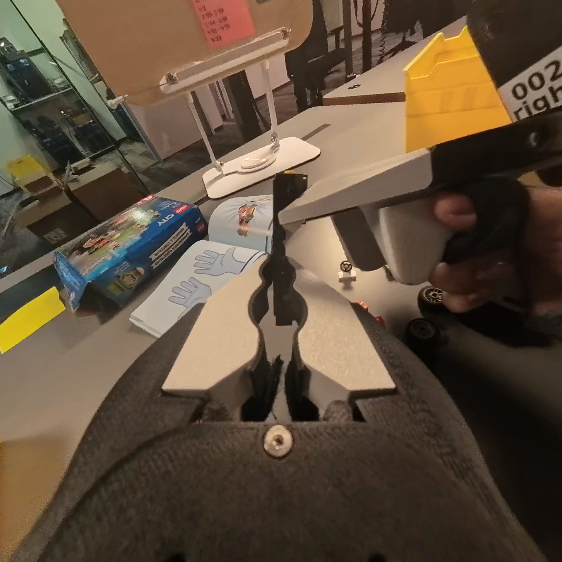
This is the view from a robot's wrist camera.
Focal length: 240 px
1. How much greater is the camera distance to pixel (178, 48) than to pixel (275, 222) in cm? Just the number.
20.8
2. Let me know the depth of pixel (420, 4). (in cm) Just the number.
277.3
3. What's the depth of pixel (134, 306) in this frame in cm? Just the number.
27.9
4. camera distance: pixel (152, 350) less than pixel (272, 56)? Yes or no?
yes
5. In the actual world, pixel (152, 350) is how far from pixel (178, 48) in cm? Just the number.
44.5
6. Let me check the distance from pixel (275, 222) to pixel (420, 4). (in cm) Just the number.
448.0
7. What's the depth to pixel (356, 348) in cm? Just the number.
7.6
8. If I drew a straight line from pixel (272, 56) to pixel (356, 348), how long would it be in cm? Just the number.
48.9
